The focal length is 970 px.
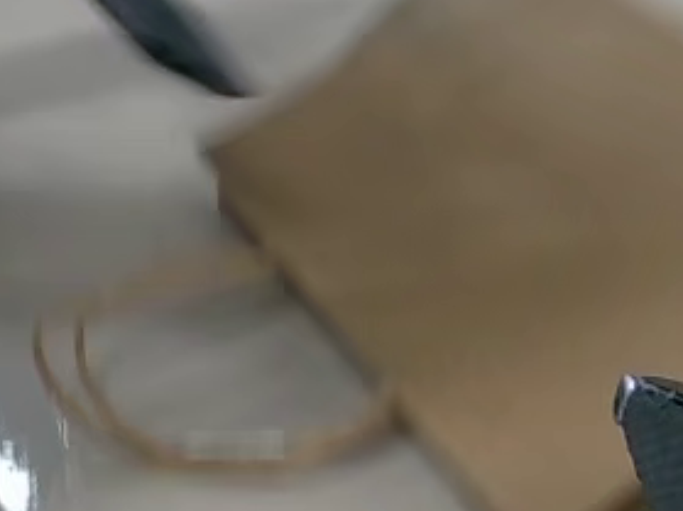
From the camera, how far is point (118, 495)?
0.957 feet

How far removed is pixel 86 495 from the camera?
0.29 metres

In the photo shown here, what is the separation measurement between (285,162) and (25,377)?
12.2 cm

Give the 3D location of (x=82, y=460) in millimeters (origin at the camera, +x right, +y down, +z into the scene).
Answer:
(-83, 67, 302)

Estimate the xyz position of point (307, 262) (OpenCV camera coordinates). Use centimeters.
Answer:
(-1.2, 0.3, 33.2)

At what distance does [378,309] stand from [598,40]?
0.381ft

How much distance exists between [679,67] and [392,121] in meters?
0.09

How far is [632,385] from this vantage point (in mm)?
102

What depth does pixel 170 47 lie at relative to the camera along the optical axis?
0.32 metres

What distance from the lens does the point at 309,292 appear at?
32.8cm

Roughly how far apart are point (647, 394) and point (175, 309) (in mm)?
270

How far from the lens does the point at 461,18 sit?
363mm

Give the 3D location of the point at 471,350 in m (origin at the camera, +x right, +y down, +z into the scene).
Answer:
(0.037, 0.028, 0.290)

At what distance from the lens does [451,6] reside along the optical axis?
36.7cm

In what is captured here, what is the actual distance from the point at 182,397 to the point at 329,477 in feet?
0.19

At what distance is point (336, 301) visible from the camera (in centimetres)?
31.8

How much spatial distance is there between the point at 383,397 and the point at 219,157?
0.12 m

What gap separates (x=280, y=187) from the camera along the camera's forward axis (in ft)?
1.16
